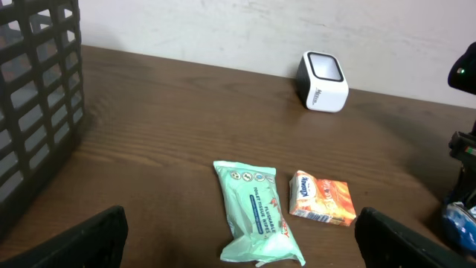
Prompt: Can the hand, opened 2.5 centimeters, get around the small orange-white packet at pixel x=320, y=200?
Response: No

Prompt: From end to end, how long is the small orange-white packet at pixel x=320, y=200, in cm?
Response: Approx. 7.5 centimeters

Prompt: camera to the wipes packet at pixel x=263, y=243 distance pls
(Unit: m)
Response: Approx. 0.230 meters

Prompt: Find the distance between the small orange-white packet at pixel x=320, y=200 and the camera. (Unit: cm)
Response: Approx. 27.9 centimeters

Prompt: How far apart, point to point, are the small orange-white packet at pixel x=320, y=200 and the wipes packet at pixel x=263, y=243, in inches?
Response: Approx. 3.5 inches

